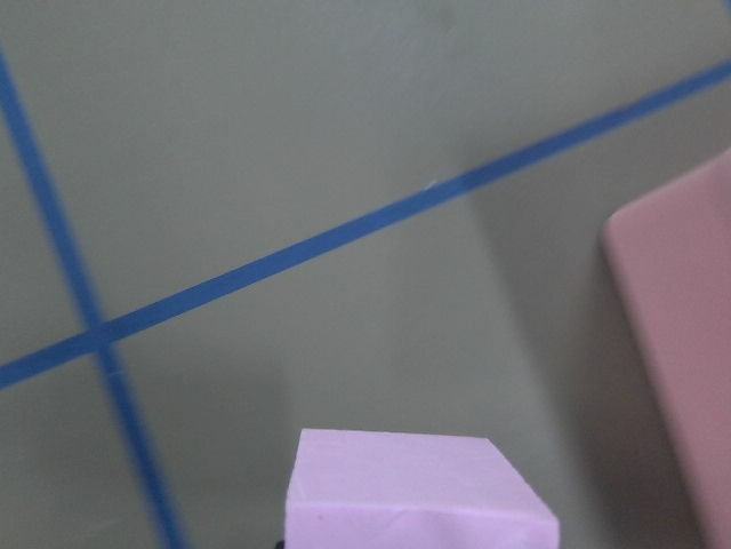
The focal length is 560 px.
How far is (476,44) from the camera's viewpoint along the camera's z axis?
31.2 cm

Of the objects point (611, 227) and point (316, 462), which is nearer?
point (316, 462)

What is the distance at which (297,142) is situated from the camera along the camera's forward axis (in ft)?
0.957

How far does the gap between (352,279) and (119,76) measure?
0.157m

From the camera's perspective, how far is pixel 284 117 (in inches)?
11.51

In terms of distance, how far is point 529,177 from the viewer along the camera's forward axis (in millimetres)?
308

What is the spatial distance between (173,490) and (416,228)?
17.5 cm

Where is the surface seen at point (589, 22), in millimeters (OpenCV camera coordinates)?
(103, -147, 324)

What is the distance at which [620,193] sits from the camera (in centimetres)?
31.5

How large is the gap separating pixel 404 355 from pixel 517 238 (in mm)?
88

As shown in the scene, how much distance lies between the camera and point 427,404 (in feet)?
0.939

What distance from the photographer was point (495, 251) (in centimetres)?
30.0

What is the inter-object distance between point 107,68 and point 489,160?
20.3 cm

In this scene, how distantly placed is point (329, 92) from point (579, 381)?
20.5cm

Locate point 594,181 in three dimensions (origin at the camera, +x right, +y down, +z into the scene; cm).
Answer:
(10.2, -5.2, 31.4)

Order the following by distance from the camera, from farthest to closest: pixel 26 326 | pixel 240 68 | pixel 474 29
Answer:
pixel 474 29 → pixel 240 68 → pixel 26 326

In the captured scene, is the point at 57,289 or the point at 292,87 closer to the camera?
the point at 57,289

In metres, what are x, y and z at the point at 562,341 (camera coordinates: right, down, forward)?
(0.080, 0.036, 0.300)

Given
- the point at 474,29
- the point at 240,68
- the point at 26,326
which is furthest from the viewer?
the point at 474,29

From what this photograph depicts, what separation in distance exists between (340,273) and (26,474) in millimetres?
172

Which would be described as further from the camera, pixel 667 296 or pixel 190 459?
pixel 667 296

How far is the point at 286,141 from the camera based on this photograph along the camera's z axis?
291 millimetres

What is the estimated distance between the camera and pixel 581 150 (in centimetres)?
31.4
